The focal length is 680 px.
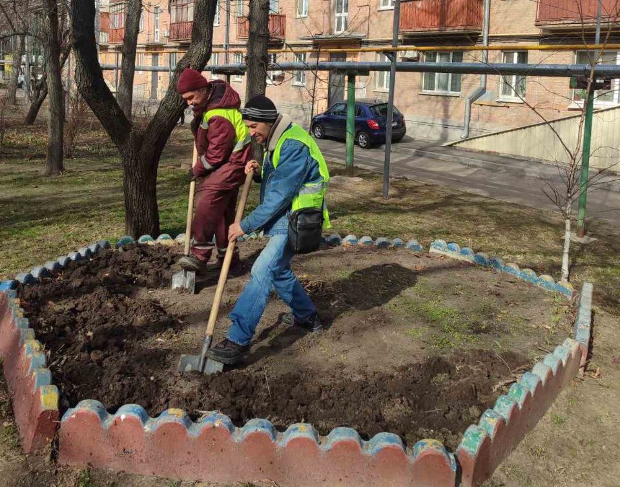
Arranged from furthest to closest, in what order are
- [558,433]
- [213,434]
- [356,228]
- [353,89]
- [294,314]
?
[353,89], [356,228], [294,314], [558,433], [213,434]

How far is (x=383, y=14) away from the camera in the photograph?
2714 cm

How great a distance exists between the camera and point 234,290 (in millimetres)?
5660

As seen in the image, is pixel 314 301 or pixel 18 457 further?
pixel 314 301

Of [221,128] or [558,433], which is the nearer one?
[558,433]

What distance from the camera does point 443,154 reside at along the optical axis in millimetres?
18797

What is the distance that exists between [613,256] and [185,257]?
17.2 feet

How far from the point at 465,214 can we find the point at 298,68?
5.31 m

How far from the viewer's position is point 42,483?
3256 millimetres

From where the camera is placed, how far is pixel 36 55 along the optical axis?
3153cm

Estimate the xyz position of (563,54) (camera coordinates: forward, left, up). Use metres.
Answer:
(20.75, -7.76, 5.79)

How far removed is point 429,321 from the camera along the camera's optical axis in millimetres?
5137

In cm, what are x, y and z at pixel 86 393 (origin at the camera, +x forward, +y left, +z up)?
(383, 126, -84)

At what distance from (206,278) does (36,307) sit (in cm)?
151

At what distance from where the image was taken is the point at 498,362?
448 centimetres

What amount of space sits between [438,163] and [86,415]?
14.9 meters

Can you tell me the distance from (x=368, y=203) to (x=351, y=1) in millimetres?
20101

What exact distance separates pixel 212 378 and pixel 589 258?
214 inches

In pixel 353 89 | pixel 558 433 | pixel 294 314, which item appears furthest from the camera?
pixel 353 89

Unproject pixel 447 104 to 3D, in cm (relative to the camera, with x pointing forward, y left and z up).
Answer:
(2469, -502, 505)

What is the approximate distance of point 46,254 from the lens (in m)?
7.22

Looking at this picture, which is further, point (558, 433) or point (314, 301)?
point (314, 301)

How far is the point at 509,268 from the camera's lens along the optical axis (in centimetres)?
650
